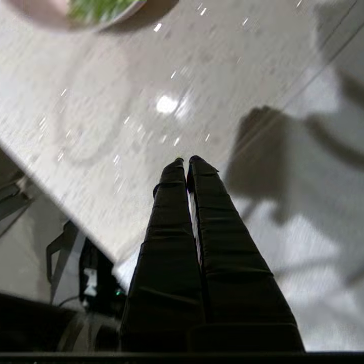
[request] What's the distance from my viewpoint to the point at 348,305? [centimeters] Roughly is fine.
[reply] 24 centimetres
[request] What is the distance between the camera and the white cloth at 344,243? [centimeters] Roughly is fine.
[reply] 23 centimetres
[request] Distance, the point at 348,305 to the white cloth at 344,243? [centimeters] Roughly is fine.
[reply] 5 centimetres
